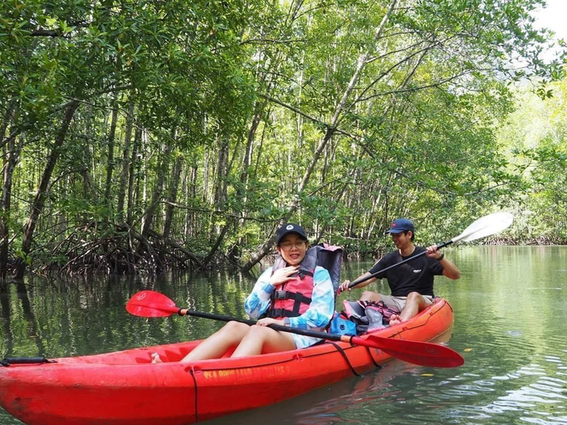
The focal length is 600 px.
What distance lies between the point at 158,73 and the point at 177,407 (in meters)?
3.67

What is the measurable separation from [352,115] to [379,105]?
8090mm

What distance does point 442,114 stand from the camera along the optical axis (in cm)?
1595

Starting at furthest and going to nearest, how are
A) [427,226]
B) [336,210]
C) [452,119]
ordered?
[427,226]
[452,119]
[336,210]

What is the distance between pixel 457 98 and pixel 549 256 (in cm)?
1377

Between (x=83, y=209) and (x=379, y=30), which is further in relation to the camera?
(x=379, y=30)

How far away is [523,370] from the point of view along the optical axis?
4.68 meters

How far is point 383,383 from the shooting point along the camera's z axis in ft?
14.5

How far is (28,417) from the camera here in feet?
9.73

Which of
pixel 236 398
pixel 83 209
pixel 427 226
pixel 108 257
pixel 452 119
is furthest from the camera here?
pixel 427 226

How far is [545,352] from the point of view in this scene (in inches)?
209

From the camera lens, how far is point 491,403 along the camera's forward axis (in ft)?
12.7

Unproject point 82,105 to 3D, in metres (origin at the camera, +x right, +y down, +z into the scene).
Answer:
(-3.33, -1.77, 9.97)

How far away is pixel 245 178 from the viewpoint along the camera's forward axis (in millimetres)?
14282

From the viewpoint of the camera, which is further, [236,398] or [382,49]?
[382,49]

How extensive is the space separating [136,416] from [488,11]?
27.1 ft

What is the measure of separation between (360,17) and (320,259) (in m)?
9.35

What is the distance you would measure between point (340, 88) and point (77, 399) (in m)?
10.2

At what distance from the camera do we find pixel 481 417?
3.58 meters

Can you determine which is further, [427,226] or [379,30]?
[427,226]

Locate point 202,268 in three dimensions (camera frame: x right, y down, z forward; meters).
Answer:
(-1.90, 1.32, 14.17)

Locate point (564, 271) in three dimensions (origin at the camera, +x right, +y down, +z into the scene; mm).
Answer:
(6963, 1448, 14789)

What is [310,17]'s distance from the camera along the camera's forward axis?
49.5 feet
